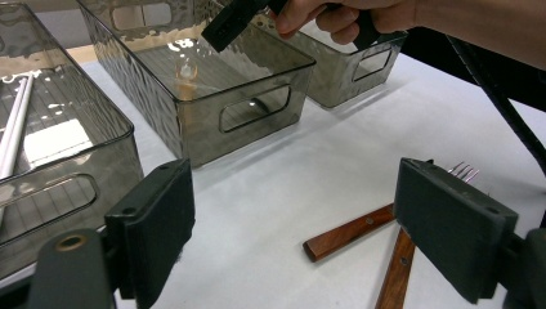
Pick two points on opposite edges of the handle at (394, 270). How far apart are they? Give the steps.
Real size ≈ 1.5 cm
Opposite edges: (387, 268), (408, 274)
Apparent size = √((408 - 387)² + (274 - 268)²) = 22 px
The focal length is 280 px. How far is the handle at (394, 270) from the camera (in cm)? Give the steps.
Distance = focal length × real size / apparent size = 280 × 1.5 / 22 = 19.1 cm
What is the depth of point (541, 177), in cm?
32.1
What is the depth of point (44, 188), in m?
0.157
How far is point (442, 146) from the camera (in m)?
0.339
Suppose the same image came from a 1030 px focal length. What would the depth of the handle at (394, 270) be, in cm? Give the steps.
Distance = focal length × real size / apparent size = 1030 × 1.5 / 22 = 70.2 cm
